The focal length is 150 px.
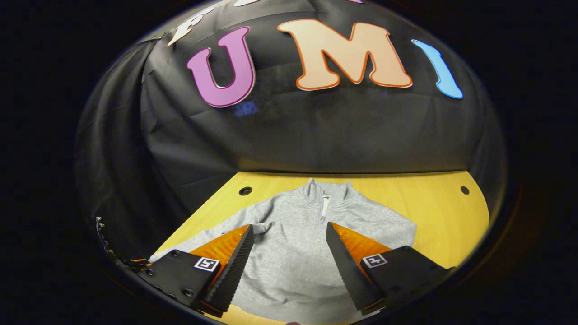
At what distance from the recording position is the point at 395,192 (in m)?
0.37

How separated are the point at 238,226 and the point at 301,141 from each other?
0.36 meters

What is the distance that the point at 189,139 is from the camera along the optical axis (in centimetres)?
52.6

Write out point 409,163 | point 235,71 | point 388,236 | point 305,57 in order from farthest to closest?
point 409,163, point 235,71, point 305,57, point 388,236

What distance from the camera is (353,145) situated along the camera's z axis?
1.436 ft

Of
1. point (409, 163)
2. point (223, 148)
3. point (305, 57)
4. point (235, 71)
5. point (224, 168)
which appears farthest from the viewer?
point (224, 168)

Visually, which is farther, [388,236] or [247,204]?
[247,204]

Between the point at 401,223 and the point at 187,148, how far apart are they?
0.85 meters

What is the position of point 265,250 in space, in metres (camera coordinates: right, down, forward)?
(-0.054, 0.211, 0.267)

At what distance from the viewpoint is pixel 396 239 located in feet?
0.67

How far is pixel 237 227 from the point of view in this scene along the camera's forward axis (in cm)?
35.3

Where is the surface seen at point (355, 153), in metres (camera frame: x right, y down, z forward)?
(0.222, -0.048, 0.452)

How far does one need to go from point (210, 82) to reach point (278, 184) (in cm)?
50.7

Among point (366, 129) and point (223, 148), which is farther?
point (223, 148)

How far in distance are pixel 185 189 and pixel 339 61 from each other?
973mm

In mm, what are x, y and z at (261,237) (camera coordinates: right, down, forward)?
(-69, 199, 312)

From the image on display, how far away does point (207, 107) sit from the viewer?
440 mm

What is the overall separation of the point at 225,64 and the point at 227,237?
1.740 feet

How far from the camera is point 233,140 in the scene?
0.52 meters

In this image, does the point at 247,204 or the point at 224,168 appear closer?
the point at 247,204

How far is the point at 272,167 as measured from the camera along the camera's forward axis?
1.927 ft

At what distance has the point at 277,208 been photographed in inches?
16.19

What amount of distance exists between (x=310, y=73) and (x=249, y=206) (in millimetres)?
503
